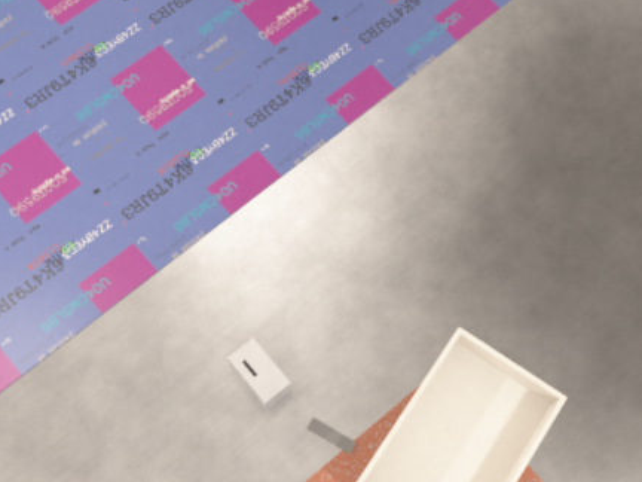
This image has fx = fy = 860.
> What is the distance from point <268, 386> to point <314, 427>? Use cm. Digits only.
8.4
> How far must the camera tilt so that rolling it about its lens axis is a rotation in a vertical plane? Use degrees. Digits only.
69
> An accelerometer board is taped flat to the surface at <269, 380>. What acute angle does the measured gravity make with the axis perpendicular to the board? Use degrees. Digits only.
0
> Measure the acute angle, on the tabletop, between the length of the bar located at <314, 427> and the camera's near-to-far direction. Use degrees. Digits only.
60
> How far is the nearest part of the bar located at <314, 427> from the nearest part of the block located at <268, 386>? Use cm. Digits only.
4.4
